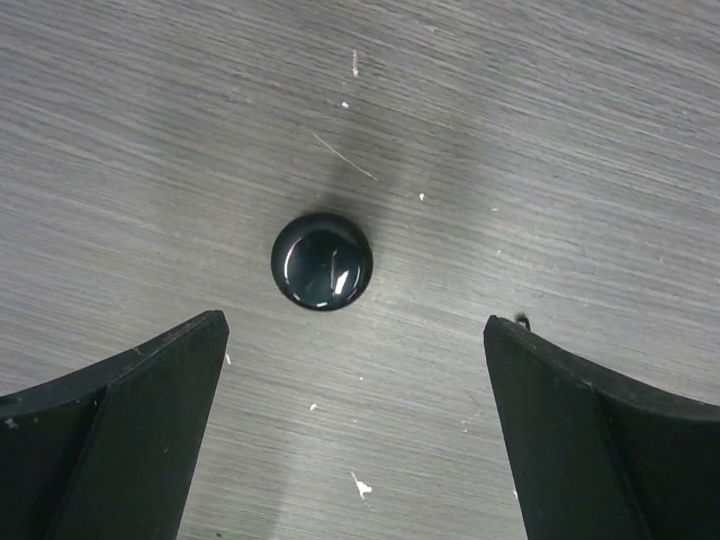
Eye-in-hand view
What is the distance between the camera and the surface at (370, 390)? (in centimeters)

Approximately 25.4 centimeters.

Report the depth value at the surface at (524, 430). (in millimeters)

Approximately 113 millimeters.

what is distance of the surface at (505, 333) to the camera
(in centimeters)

Approximately 12.9 centimeters.

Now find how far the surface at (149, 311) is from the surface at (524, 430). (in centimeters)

Approximately 20.0 centimeters.

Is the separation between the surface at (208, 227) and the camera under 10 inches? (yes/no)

Yes.

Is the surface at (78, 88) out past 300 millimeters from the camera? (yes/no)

No.

